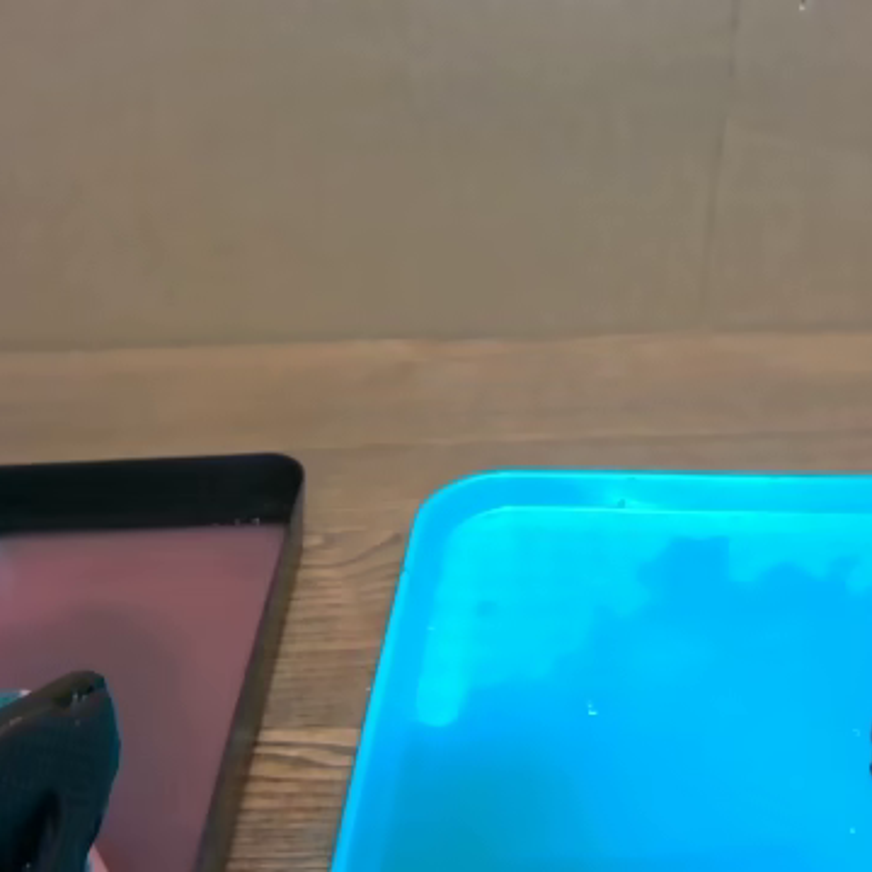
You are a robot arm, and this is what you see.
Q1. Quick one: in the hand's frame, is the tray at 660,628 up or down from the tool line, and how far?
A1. down by 14.8 centimetres

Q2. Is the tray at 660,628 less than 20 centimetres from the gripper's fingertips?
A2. no

